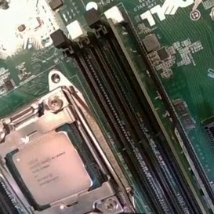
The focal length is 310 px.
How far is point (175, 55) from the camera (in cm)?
16.2
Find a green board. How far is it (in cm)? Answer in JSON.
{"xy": [187, 53], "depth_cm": 16.0}
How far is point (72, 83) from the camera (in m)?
0.179
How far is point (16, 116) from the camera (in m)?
0.188
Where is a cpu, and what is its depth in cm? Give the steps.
Pixel: (52, 168)
Edges: (35, 138), (64, 197)
Size in the image = √((64 - 35)² + (197 - 138)²) = 66 px
Physical size ≈ 4.1 cm
Distance from the camera = focal length · physical size / size in the image = 310 · 4.1 / 66 = 19.3 cm
